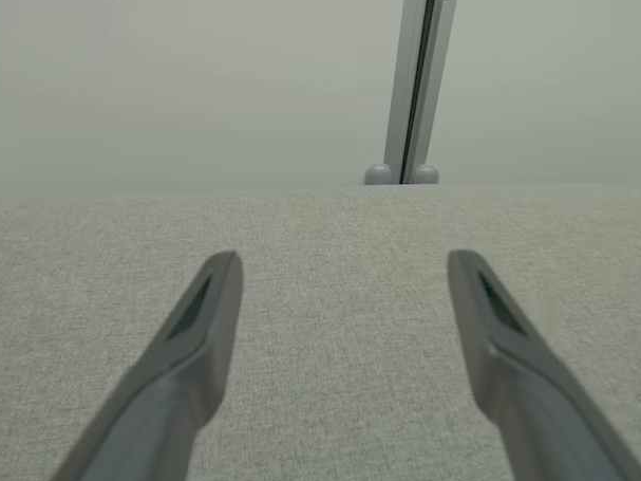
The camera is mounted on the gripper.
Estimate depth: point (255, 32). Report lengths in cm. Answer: The scene depth at point (255, 32) is 64.4 cm.
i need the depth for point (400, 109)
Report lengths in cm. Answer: The z-distance from the camera to point (400, 109) is 72.6 cm.
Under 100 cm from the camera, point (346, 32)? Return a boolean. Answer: true
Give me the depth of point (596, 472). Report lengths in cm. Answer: From the viewpoint of this photo, point (596, 472) is 6.0 cm away.
